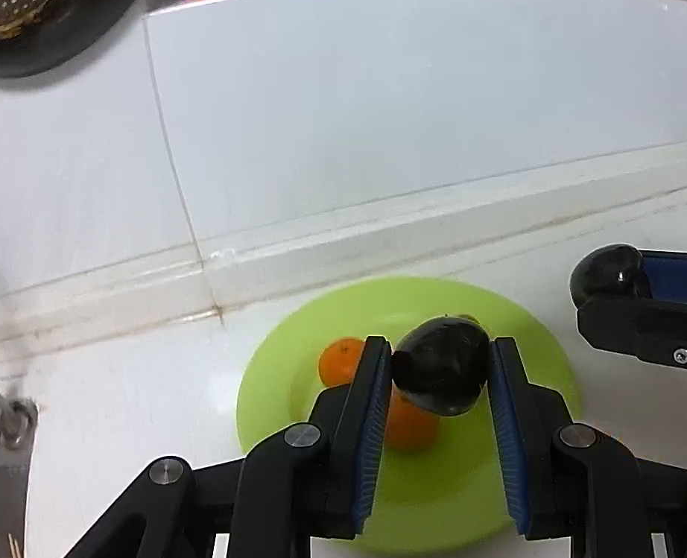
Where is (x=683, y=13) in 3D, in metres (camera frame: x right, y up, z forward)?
(0.356, 0.287, 0.329)

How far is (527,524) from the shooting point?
6.5 centimetres

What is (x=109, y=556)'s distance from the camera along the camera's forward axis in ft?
0.184

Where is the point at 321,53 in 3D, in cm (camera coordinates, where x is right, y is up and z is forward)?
(-2.1, 16.1, 30.3)

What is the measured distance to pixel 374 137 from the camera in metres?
0.354

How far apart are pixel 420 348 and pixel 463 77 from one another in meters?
0.297

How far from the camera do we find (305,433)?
0.273ft

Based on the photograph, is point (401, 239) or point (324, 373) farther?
point (401, 239)

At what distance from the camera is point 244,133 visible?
12.87 inches

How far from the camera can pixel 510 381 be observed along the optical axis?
9.6cm

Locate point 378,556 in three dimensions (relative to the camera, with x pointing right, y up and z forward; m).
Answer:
(0.012, -0.153, 0.219)

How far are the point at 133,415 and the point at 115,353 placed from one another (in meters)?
0.076

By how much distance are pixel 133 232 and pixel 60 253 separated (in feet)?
0.245

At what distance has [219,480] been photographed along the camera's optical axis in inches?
3.08

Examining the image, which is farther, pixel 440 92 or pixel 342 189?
pixel 342 189

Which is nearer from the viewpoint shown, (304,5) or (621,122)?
(304,5)

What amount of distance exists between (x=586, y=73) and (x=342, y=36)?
23.9 centimetres

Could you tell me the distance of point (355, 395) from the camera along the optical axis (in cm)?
9.7

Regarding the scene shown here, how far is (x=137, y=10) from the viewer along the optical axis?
9.90 inches

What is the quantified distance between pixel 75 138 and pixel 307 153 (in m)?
0.187

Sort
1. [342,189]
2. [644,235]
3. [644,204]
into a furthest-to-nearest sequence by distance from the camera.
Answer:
[644,204] → [644,235] → [342,189]

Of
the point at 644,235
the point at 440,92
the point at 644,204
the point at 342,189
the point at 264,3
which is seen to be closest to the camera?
the point at 264,3

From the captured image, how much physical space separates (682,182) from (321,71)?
18.70 inches
